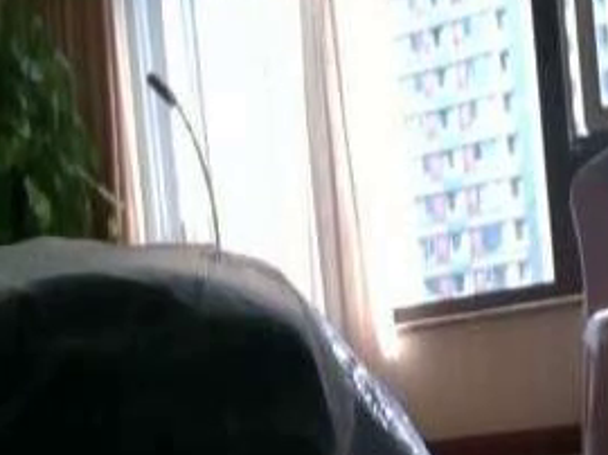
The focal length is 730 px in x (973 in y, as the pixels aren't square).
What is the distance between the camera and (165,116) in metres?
3.561

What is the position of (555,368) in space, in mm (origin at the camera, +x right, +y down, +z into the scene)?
(990, 413, 2788)

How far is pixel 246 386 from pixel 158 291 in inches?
1.40

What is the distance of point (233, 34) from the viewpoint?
11.300ft

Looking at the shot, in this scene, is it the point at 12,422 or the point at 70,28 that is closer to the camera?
the point at 12,422

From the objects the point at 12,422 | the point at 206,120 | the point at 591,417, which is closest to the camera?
the point at 12,422

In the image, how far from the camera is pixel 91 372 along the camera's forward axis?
0.751ft

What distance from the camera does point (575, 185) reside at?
2780 millimetres

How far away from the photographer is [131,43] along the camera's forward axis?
3.684 metres

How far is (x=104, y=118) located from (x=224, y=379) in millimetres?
3483

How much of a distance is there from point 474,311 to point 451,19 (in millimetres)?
956

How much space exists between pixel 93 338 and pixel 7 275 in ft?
0.107

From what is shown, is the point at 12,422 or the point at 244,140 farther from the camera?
the point at 244,140

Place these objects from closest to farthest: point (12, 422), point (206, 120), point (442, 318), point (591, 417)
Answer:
point (12, 422) < point (591, 417) < point (442, 318) < point (206, 120)

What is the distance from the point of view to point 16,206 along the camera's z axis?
2928 millimetres

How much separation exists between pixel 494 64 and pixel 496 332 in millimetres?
861

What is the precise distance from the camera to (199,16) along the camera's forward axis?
3.531m

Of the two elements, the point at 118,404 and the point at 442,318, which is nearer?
the point at 118,404

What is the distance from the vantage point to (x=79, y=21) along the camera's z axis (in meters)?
3.667

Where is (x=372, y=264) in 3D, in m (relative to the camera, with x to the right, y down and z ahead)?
(0.292, 0.122, 3.108)

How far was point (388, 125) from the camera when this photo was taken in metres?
3.308

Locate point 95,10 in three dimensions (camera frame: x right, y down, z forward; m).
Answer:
(-0.942, -0.731, 3.647)

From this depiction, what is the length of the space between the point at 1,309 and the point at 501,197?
9.875 feet
